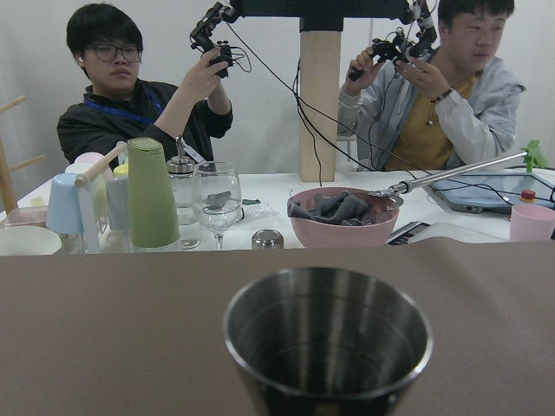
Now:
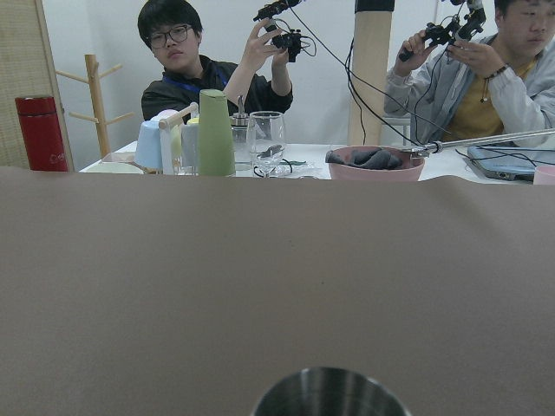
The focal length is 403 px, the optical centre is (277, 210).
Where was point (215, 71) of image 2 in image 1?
[146, 92]
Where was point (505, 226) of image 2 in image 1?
[526, 317]
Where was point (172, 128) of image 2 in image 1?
[94, 180]
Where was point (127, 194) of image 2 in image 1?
[32, 298]
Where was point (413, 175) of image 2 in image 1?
[389, 227]
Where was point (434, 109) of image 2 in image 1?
[381, 125]
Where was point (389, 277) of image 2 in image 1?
out of view
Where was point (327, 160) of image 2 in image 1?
[290, 214]
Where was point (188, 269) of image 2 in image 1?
out of view
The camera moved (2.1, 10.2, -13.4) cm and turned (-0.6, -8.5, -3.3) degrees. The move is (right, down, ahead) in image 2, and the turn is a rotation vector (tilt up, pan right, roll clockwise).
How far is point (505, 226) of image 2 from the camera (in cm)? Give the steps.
Match in image 1: (526, 317)
Lens distortion: small
Corrected for the turn = (526, 317) rotated by (0.6, 8.5, 3.3) degrees = (609, 342)
Disparity in y = 342 - 226 = 116 px
Pixels from centre = 342 - 210 = 132 px
Depth = (focal length * move down - pixels from centre * move ahead) / disparity = (403 * 10.2 - 132 * (-13.4)) / 116 = (4110.6 - (-1768.8)) / 116 = 5879.4 / 116 = 50.7 cm
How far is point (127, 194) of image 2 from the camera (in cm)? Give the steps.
Match in image 1: (32, 298)
Lens distortion: small
Corrected for the turn = (32, 298) rotated by (0.6, 8.5, 3.3) degrees = (104, 276)
Disparity in y = 276 - 194 = 82 px
Pixels from centre = 276 - 210 = 66 px
Depth = (focal length * move down - pixels from centre * move ahead) / disparity = (403 * 10.2 - 66 * (-13.4)) / 82 = (4110.6 - (-884.4)) / 82 = 4995 / 82 = 60.9 cm
